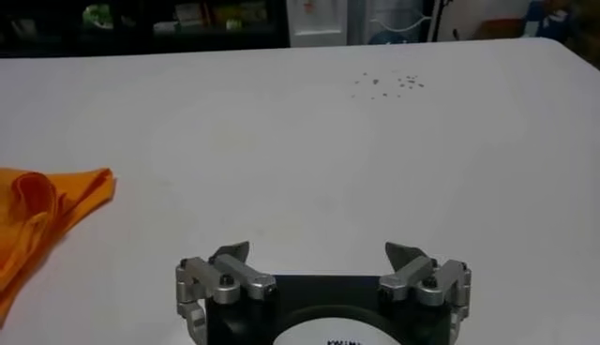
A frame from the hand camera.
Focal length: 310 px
How far away from the viewer does the spot at pixel <574, 289> sit?
A) 12.7 centimetres B) 3.7 centimetres C) 23.5 centimetres D) 6.9 centimetres
C

What's the depth of the spot at pixel <513, 331> in this frame?
A) 40.9 centimetres B) 21.6 centimetres
B

In this picture, how far from the camera is the spot at pixel <159, 170>?
A) 37.0 centimetres B) 11.7 centimetres C) 20.8 centimetres D) 6.6 centimetres
A

Work out how far the spot at pixel <129, 170> is from the camera's viewpoint.
A) 37.4 centimetres B) 54.3 centimetres
A

The spot at pixel <483, 80> or the spot at pixel <444, 218>: which one is farther away from the camera?
A) the spot at pixel <444, 218> B) the spot at pixel <483, 80>
B

What's the camera depth reading for the spot at pixel <115, 67>?
A) 106.4 centimetres B) 59.7 centimetres C) 189.7 centimetres D) 338.1 centimetres
B

Compute the norm of the vector from the spot at pixel <483, 80> to the spot at pixel <444, 218>.
A) 14.7 centimetres B) 59.0 centimetres C) 29.4 centimetres D) 118.5 centimetres
C

What's the 3D distance the spot at pixel <574, 289> to the spot at pixel <159, 170>?
A) 138.1 centimetres B) 75.7 centimetres C) 41.6 centimetres
C

